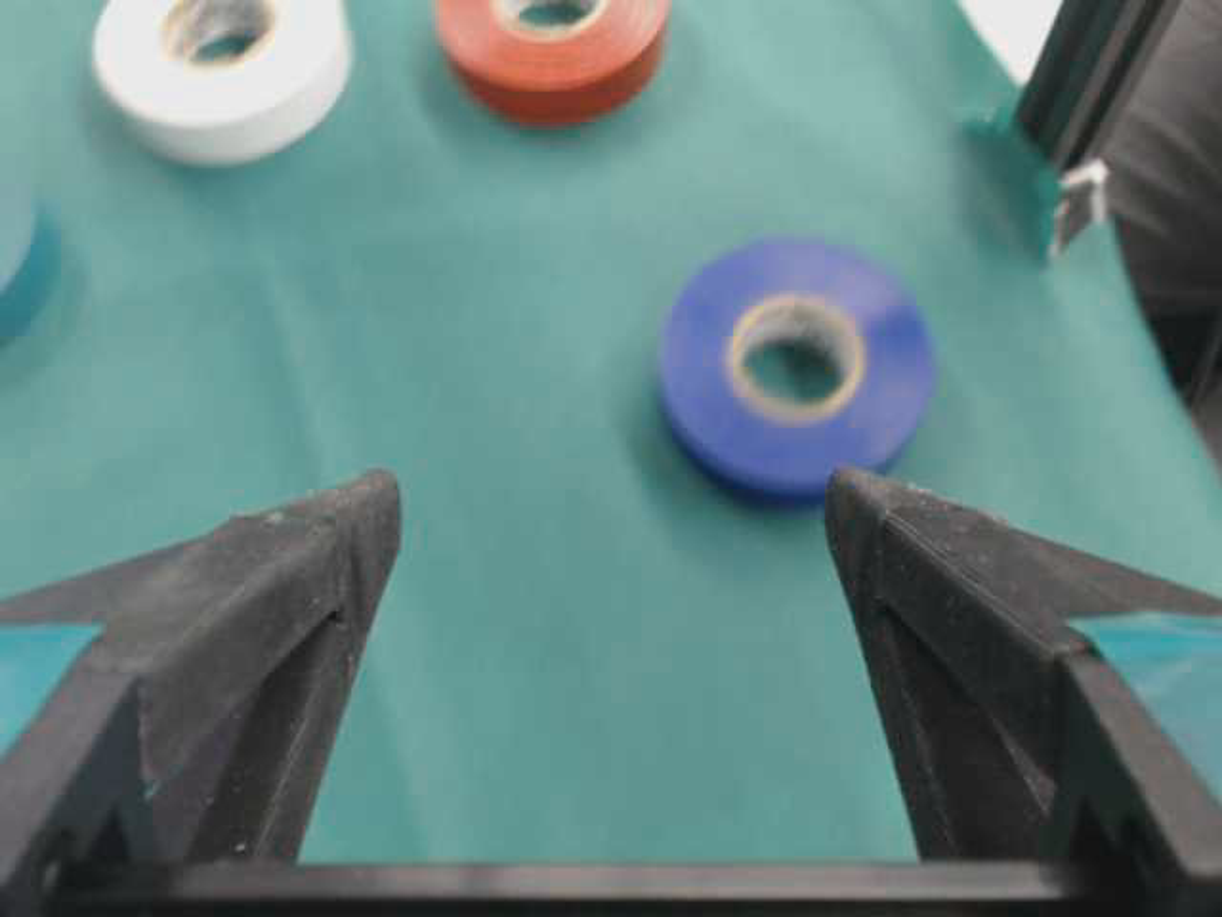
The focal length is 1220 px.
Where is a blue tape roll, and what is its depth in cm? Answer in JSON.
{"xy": [816, 295], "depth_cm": 34.3}
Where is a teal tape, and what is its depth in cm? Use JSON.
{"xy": [35, 654], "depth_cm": 9.7}
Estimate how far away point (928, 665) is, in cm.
13.8
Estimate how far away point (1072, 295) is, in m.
0.361
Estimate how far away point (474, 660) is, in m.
0.316
